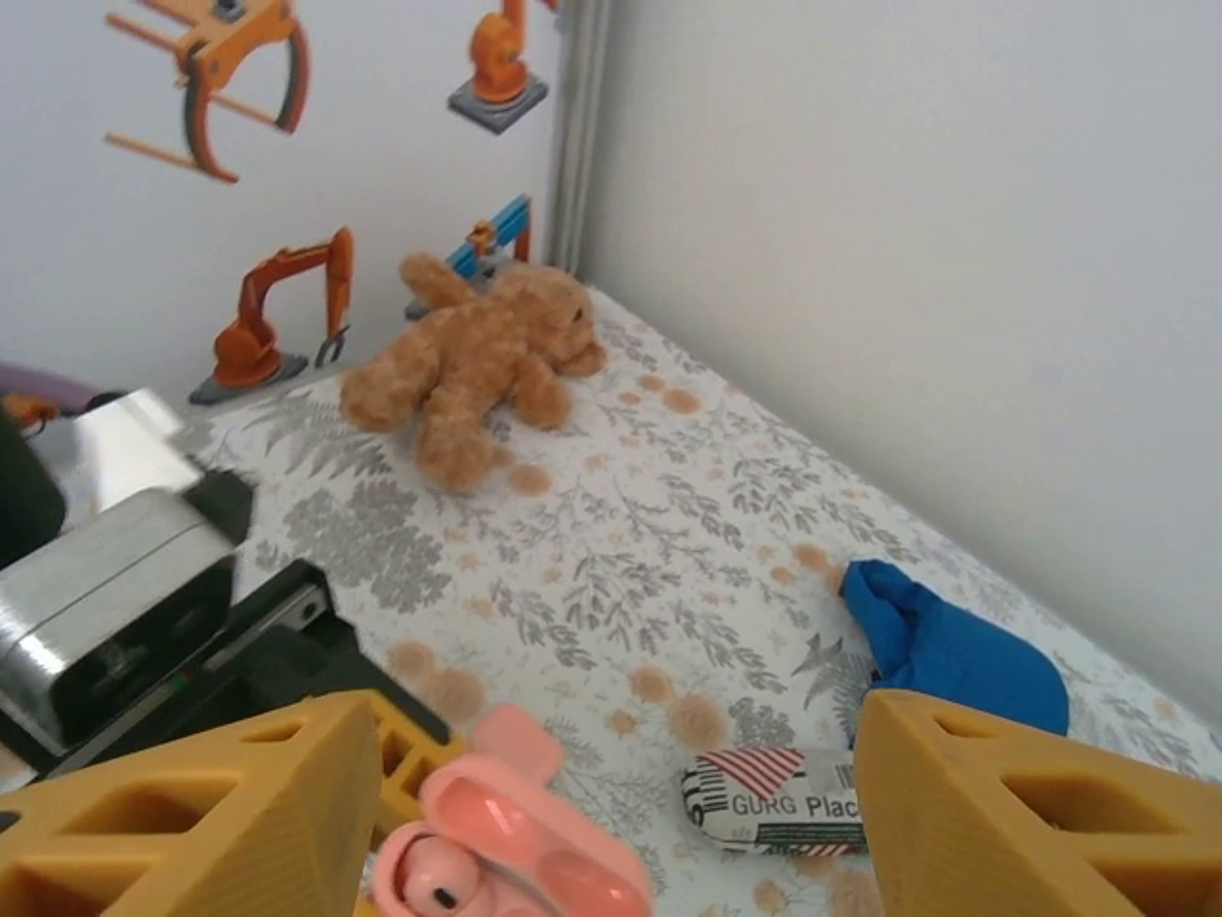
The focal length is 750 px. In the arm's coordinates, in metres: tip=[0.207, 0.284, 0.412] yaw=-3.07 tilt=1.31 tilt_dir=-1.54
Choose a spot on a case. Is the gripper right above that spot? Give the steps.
Case: at (516, 858)
Going straight down, the gripper lands: below the image
Offset right in the image ~ -0.011 m
Offset up in the image ~ 0.021 m
Image right, in the arm's axes = (cos(yaw), sin(yaw)) = (cos(-3.07), sin(-3.07)) = (-0.997, -0.072)
Image up, in the arm's axes = (-sin(yaw), cos(yaw)) = (0.072, -0.997)
Move = offset right * image right + offset up * image up = -0.011 * (-0.997, -0.072) + 0.021 * (0.072, -0.997) = (0.012, -0.020) m
Goal = tip + move = (0.207, 0.284) + (0.012, -0.020) = (0.219, 0.264) m
Distance to move = sqrt(0.012**2 + (-0.020)**2) = 0.023 m
Lined up (within 0.02 m)? 0.023 >= 0.02, so no
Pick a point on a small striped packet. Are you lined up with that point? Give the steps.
Small striped packet: at (783, 799)
Going straight down, the gripper lands: below the image
Offset right in the image ~ 0.155 m
Offset up in the image ~ 0.160 m
Image right, in the arm's axes = (cos(yaw), sin(yaw)) = (cos(-3.07), sin(-3.07)) = (-0.997, -0.072)
Image up, in the arm's axes = (-sin(yaw), cos(yaw)) = (0.072, -0.997)
Move = offset right * image right + offset up * image up = 0.155 * (-0.997, -0.072) + 0.160 * (0.072, -0.997) = (-0.143, -0.171) m
Goal = tip + move = (0.207, 0.284) + (-0.143, -0.171) = (0.064, 0.113) m
Distance to move = sqrt((-0.143)**2 + (-0.171)**2) = 0.223 m
Lined up (within 0.02 m)? 0.223 >= 0.02, so no
